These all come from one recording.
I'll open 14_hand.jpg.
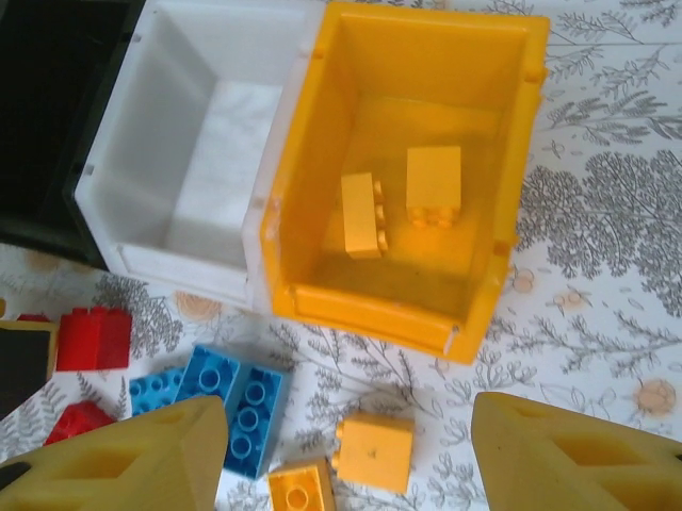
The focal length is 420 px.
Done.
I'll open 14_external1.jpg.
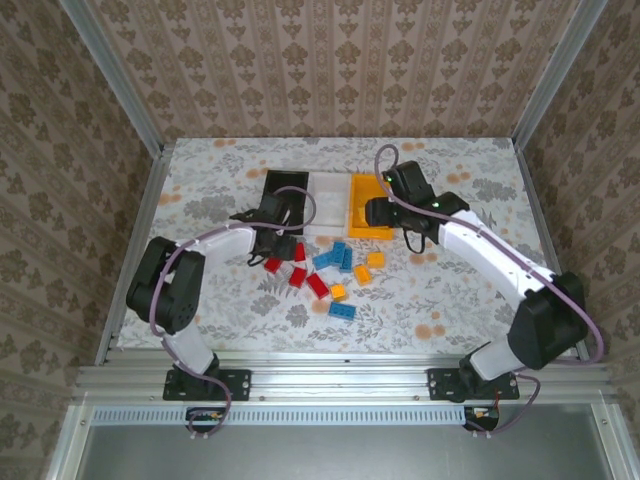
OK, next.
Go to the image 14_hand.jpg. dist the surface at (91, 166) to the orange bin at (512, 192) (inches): 9
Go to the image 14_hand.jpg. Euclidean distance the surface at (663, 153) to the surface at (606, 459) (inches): 10
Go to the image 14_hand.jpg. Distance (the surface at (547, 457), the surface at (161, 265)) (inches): 10
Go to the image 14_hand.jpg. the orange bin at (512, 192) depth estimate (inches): 8
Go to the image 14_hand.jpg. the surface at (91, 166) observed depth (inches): 10
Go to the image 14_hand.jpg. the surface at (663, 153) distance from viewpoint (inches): 10
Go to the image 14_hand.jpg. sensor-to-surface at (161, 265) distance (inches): 10
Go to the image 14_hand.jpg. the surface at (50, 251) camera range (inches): 12
